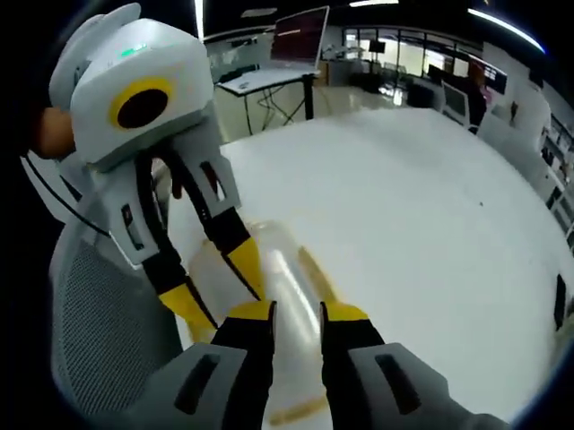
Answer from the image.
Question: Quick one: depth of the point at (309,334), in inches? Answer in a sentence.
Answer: The picture puts the point at (309,334) at a depth of 6.9 inches.

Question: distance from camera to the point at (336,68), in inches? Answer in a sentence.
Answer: The estimated depth of the point at (336,68) from the camera is 136.7 inches.

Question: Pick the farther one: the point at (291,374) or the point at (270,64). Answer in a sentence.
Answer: As for the point at (291,374) and the point at (270,64), the farther away is the point at (270,64).

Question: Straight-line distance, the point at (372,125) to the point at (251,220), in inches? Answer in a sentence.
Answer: Measured in 3D, the distance from the point at (372,125) to the point at (251,220) is 18.2 inches.

